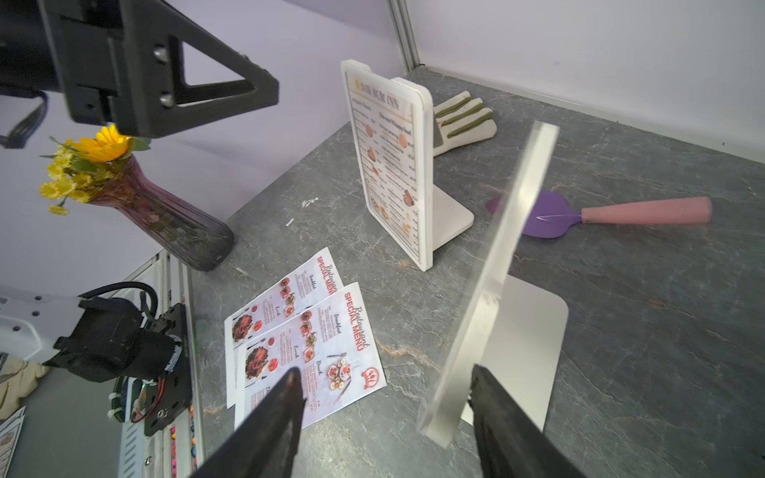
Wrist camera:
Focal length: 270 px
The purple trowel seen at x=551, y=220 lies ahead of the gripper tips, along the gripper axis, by 0.25 metres.
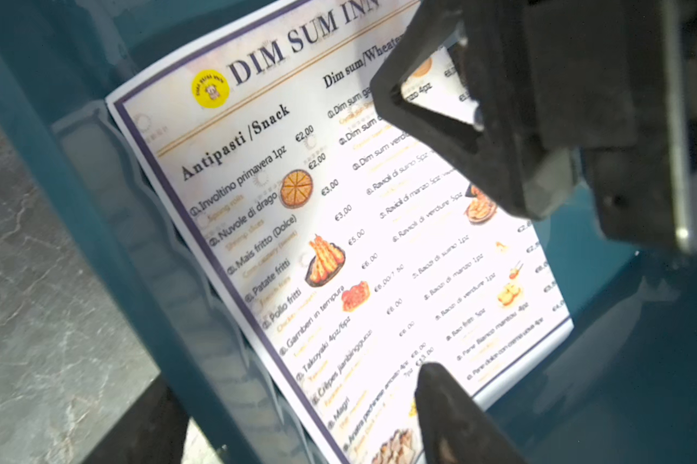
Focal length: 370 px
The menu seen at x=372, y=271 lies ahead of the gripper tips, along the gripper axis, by 0.07 metres.
